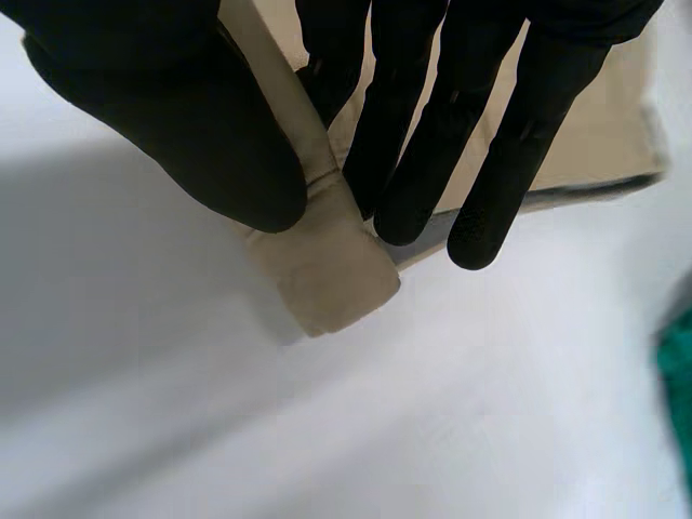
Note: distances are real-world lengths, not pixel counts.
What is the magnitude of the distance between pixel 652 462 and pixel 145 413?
1.169 ft

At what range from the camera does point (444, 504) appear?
0.206m

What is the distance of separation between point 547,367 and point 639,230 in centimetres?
20.1

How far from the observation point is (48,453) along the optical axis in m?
0.132

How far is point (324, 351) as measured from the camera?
0.621ft

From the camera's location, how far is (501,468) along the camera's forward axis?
0.231 m

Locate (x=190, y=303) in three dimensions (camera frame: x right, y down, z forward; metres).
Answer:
(-0.058, 0.018, 0.162)

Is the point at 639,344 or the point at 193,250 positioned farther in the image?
the point at 639,344

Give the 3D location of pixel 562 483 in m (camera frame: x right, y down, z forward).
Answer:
(0.133, 0.138, 0.255)

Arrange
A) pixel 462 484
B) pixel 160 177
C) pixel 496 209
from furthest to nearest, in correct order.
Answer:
pixel 462 484
pixel 160 177
pixel 496 209

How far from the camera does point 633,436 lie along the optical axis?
1.010 ft

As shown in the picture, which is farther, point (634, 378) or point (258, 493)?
point (634, 378)

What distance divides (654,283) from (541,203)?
0.169m

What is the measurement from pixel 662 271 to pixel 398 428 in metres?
0.338

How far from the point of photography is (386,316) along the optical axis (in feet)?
0.694

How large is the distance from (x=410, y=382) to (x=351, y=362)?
0.117ft

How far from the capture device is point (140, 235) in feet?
0.511

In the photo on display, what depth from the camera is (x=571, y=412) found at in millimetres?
274

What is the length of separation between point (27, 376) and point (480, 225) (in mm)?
147

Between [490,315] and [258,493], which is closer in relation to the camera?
[258,493]

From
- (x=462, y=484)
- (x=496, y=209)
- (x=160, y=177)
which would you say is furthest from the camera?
(x=462, y=484)

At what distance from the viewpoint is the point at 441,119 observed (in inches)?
4.82

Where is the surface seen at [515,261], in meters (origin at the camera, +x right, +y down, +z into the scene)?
(0.113, 0.003, 0.277)
